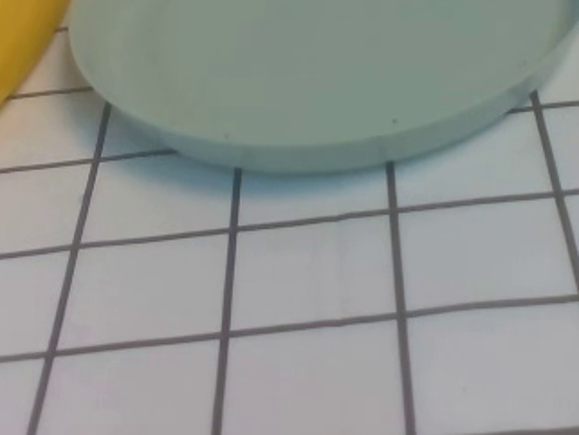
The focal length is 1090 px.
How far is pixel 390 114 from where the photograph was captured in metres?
0.350

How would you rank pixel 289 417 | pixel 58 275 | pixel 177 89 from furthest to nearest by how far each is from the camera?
pixel 177 89
pixel 58 275
pixel 289 417

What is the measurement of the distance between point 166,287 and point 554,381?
4.41 inches

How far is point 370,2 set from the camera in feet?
1.307

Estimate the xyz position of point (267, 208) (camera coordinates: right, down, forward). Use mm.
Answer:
(-7, -3, 332)

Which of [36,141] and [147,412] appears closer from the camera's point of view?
[147,412]

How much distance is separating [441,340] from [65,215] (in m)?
0.128

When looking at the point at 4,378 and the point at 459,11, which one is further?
the point at 459,11

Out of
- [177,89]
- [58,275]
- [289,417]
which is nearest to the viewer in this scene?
[289,417]

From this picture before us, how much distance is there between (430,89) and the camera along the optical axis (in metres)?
0.356

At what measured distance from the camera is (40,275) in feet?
1.074

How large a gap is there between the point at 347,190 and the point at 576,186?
68mm

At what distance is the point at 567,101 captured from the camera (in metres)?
0.345

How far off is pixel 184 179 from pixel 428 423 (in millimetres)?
121

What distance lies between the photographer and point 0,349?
0.309m

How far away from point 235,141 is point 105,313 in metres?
0.063

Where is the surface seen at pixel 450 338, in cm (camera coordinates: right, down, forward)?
(4.2, 3.2, 28.5)

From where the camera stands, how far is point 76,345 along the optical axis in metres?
0.306

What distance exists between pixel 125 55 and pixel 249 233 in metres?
0.106

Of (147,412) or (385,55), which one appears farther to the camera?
(385,55)

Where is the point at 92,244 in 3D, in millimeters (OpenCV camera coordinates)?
(-59, 8, 334)

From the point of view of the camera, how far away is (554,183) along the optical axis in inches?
12.60

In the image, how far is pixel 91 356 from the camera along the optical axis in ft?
0.989
